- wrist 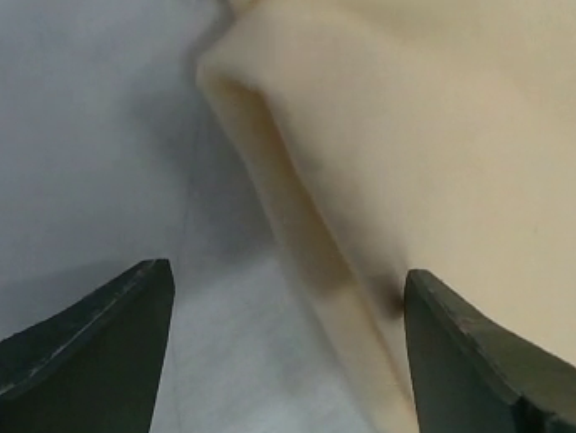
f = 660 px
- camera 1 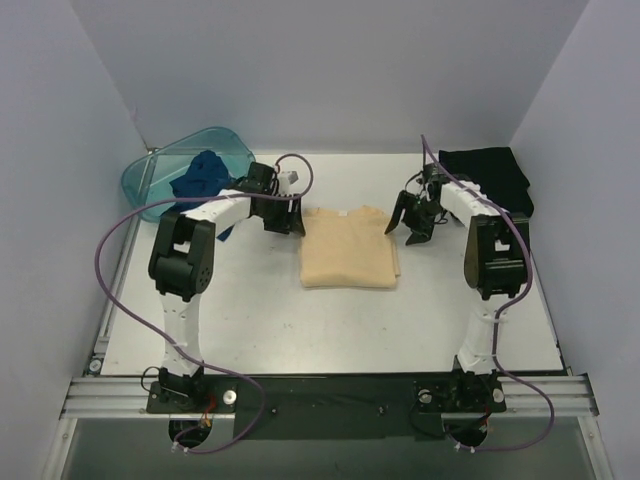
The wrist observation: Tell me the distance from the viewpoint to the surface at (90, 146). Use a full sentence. The distance between the lens and the surface at (90, 146) is 0.143 meters.
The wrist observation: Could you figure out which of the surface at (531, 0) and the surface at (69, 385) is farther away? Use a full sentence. Comparing how far the surface at (531, 0) and the surface at (69, 385) are from the camera, the farther is the surface at (531, 0).
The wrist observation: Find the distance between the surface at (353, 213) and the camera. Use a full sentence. Looking through the camera, the surface at (353, 213) is about 0.149 meters away.
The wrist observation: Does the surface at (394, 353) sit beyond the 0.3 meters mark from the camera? no
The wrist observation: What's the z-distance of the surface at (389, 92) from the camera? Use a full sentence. The photo places the surface at (389, 92) at a depth of 0.149 meters.
